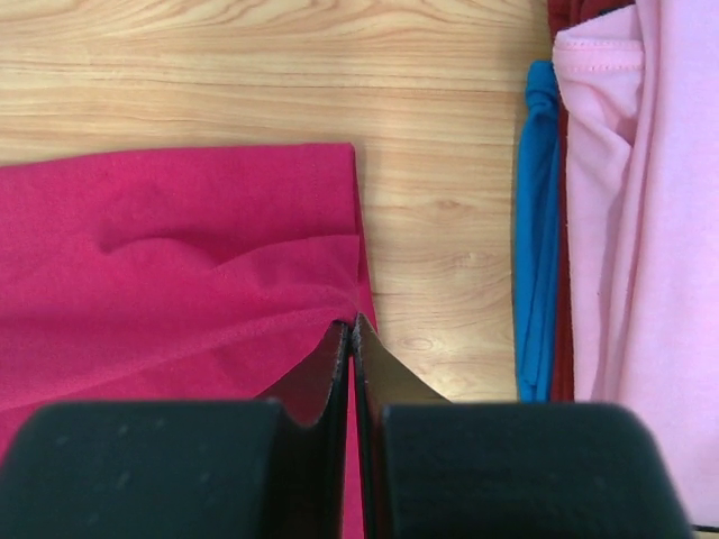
Between the point at [545, 216] and the point at [677, 445], the one more in the foreground is the point at [677, 445].
The distance between the camera and the point at [569, 96] comes out to 153mm.
The depth of the point at [531, 128] is 192mm.
